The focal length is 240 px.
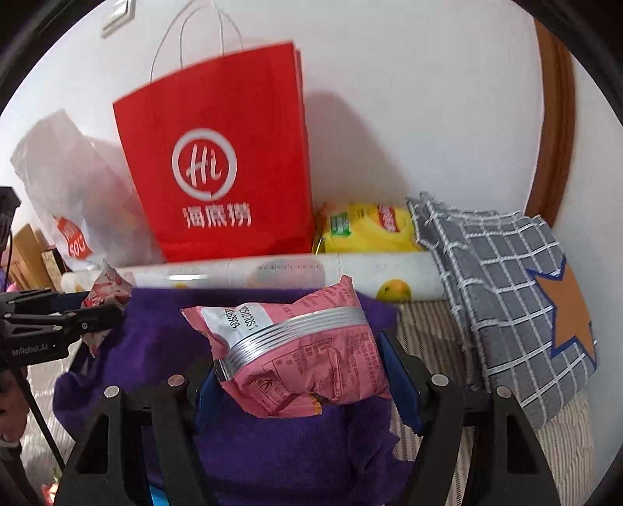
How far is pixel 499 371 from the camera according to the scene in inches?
5.52

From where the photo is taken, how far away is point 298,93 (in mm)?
172

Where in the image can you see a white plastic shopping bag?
[65, 202]

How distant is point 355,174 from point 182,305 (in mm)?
308

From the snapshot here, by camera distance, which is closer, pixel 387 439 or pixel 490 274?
pixel 387 439

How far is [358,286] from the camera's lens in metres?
0.25

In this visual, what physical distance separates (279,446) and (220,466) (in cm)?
5.4

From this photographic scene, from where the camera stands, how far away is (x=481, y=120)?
255mm

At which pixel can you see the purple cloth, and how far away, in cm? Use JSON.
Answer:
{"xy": [272, 459], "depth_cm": 14.4}

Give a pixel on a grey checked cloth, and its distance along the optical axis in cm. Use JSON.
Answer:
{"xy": [502, 288], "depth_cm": 21.3}

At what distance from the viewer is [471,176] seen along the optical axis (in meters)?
0.32

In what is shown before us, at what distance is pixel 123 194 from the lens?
0.28 metres

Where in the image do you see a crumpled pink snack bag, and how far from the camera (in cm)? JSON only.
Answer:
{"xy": [311, 350], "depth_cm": 8.4}

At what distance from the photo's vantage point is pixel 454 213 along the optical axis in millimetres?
280

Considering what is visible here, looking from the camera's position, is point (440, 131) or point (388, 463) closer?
point (388, 463)

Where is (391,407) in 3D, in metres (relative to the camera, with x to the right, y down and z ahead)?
(0.063, 0.102, 0.150)

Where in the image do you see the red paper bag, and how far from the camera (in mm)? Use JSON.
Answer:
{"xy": [218, 155], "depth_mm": 219}

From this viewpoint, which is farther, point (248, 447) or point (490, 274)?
point (490, 274)

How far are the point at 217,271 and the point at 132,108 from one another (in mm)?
230

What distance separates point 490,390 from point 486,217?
0.851 feet

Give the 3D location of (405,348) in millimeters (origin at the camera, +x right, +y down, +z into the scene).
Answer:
(102, 81, 223)

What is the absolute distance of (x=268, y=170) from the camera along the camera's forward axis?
0.23 meters

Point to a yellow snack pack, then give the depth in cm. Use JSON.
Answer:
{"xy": [366, 230], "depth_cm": 30.5}
